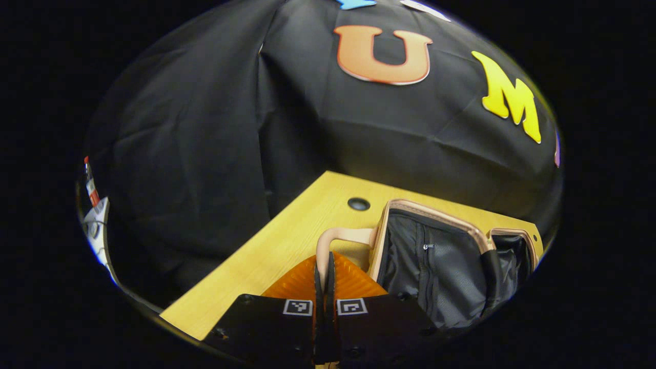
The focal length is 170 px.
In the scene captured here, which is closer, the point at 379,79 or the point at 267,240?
the point at 267,240

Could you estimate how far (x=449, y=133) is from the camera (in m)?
0.300

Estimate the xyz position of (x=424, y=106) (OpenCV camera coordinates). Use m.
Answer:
(0.234, -0.219, 0.295)

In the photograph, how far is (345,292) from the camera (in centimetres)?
7.7

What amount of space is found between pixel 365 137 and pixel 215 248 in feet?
1.839

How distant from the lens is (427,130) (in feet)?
1.053

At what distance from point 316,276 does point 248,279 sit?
0.143 m

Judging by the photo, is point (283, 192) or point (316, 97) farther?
point (283, 192)

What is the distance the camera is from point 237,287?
0.150 metres

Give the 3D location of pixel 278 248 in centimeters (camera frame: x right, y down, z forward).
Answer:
(-7.5, 10.8, 22.4)

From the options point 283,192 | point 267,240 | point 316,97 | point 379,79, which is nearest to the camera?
point 267,240

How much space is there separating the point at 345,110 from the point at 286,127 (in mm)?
166

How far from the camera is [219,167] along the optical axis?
32.7 centimetres

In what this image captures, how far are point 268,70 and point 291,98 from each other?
4.77 inches

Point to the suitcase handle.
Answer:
(327, 241)

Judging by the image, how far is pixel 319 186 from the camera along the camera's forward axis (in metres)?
0.396

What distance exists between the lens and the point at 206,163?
299 mm

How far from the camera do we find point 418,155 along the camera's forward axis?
0.356m

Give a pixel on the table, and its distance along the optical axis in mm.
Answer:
(287, 241), 240 mm
